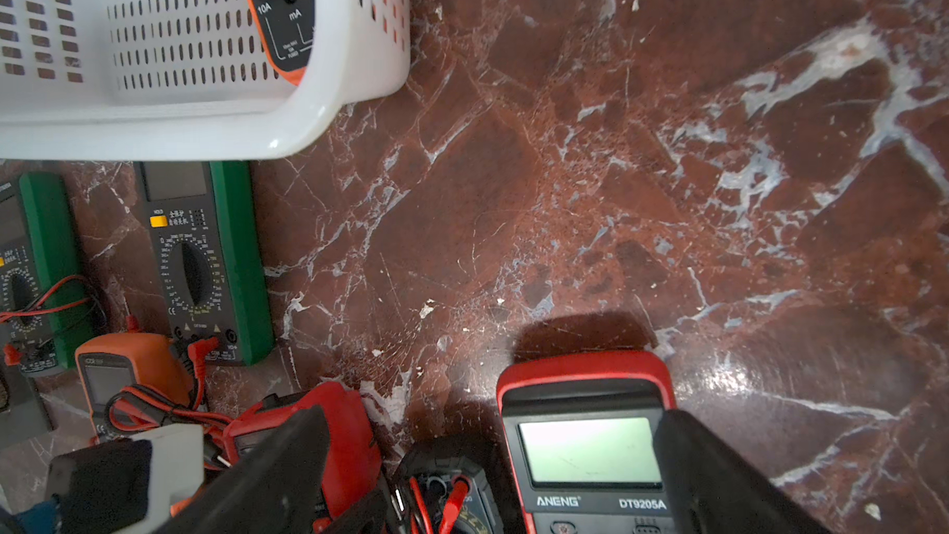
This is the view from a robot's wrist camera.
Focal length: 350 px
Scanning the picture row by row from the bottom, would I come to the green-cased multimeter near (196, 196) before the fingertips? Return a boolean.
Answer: False.
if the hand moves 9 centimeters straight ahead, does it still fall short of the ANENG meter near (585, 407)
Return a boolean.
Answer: False
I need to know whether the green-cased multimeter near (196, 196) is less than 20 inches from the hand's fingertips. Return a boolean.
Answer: True
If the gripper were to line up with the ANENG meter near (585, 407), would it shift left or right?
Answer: For the ANENG meter near (585, 407), it's right.
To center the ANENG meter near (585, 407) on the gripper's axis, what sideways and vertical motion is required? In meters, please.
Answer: To center the ANENG meter near (585, 407) on the tool axis, the gripper moves 0.05 meters right and 0.06 meters down.
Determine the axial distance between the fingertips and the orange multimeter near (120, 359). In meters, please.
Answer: Roughly 0.13 meters ahead of the tips.
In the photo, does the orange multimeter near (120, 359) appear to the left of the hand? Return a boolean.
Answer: True
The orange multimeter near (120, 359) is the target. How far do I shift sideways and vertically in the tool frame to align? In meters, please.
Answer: It's 0.28 meters left and 0.12 meters down in the gripper's frame.
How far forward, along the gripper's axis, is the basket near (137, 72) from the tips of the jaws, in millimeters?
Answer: Estimated 224 millimeters.
